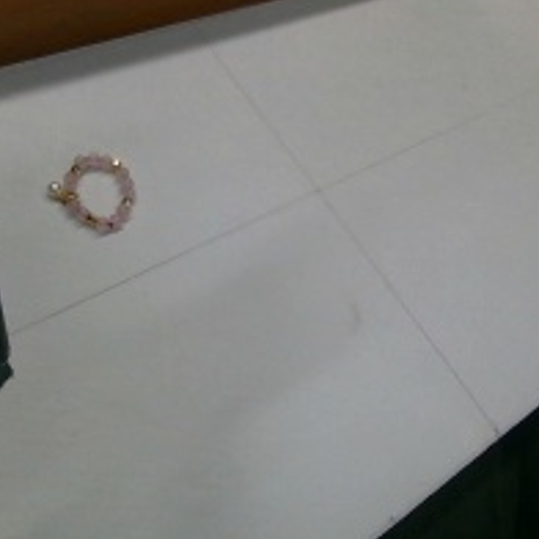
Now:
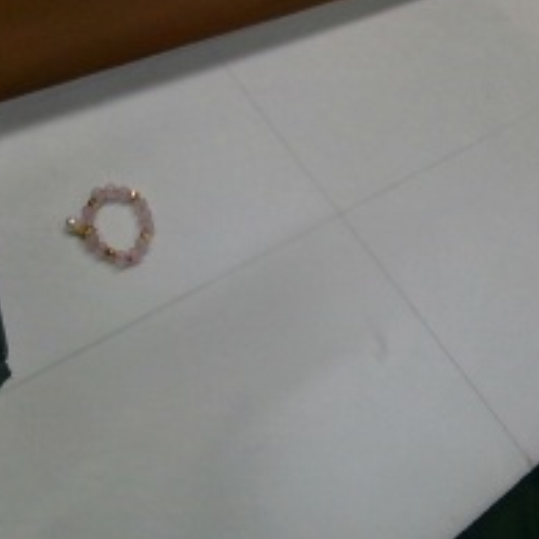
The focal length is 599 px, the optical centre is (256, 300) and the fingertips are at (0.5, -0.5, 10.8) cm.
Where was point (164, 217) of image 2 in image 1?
[145, 186]
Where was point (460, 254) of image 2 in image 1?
[436, 234]
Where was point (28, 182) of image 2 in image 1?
[12, 148]
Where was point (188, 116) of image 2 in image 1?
[171, 92]
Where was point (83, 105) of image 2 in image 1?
[68, 77]
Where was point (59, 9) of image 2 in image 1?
out of view
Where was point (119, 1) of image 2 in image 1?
out of view
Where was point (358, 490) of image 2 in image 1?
[331, 455]
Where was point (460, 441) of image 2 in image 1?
[430, 410]
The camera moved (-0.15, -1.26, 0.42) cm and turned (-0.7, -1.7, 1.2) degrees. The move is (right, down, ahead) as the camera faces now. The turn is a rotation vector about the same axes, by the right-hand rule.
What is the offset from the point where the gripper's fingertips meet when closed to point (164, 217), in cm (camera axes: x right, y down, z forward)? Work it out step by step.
Match in image 1: (145, 186)
Lens distortion: small
Without the rotation = (145, 186) rotated by (0.7, 1.7, -1.2) degrees = (161, 181)
Disparity in y = 181 - 217 = -36 px
Pixels from centre = 181 - 300 = -119 px
Depth = (focal length * move down - pixels from centre * move ahead) / disparity = (599 * (-1.26) - (-119) * 0.42) / (-36) = (-754.74 - (-49.98)) / (-36) = -704.76 / (-36) = 19.6 cm
Right of the camera = (x - centre x) * depth / focal length = (164 - 256) * 19.6 / 599 = -3.0 cm
Down from the camera = (y - centre y) * depth / focal length = (217 - 300) * 19.6 / 599 = -2.7 cm
From the fingertips = (right, down, depth) - fingertips = (-3.0, -2.7, 19.6) - (0.5, -0.5, 10.8) = (-3.5, -2.2, 8.8) cm
Between the fingers? no
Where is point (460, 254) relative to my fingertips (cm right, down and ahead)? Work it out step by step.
Match in image 1: (436, 234)
Lens distortion: small
Without the rotation = (436, 234) rotated by (0.7, 1.7, -1.2) degrees = (454, 222)
Disparity in y = 222 - 254 = -32 px
Pixels from centre = 222 - 300 = -78 px
Depth = (focal length * move down - pixels from centre * move ahead) / disparity = (599 * (-1.26) - (-78) * 0.42) / (-32) = (-754.74 - (-32.76)) / (-32) = -721.98 / (-32) = 22.6 cm
Right of the camera = (x - centre x) * depth / focal length = (460 - 256) * 22.6 / 599 = 7.7 cm
Down from the camera = (y - centre y) * depth / focal length = (254 - 300) * 22.6 / 599 = -1.7 cm
From the fingertips = (right, down, depth) - fingertips = (7.7, -1.7, 22.6) - (0.5, -0.5, 10.8) = (7.2, -1.2, 11.8) cm
Between the fingers? no
